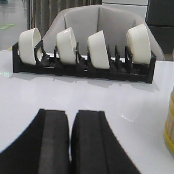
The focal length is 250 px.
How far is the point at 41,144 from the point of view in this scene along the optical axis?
0.089 metres

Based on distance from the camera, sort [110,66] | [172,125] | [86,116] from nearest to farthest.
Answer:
[86,116] → [172,125] → [110,66]

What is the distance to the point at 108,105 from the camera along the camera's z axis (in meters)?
0.576

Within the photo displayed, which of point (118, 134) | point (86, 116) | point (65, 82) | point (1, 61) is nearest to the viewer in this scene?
point (86, 116)

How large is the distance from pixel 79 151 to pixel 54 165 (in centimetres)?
1.2

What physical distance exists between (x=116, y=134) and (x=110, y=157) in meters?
0.395

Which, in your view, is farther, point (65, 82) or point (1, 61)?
point (1, 61)

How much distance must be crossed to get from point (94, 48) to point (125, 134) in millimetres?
289

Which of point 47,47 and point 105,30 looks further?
point 105,30

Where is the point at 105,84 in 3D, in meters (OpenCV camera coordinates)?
(0.051, -0.008, 0.687)

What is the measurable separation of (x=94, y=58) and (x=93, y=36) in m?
0.066

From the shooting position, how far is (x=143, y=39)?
2.210ft

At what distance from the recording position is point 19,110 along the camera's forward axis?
521 millimetres

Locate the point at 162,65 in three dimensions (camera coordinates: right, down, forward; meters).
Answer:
(0.264, -0.077, 0.880)

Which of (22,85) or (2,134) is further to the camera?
(22,85)

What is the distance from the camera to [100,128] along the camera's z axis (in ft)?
0.338

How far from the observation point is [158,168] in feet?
1.306

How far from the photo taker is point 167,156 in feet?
1.405

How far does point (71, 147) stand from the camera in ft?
0.331

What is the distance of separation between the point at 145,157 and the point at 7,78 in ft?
1.393

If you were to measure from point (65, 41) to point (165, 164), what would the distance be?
1.387ft

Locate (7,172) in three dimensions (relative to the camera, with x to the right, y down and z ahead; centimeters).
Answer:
(-2.3, 2.5, 7.2)

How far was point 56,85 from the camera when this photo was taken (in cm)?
65.4
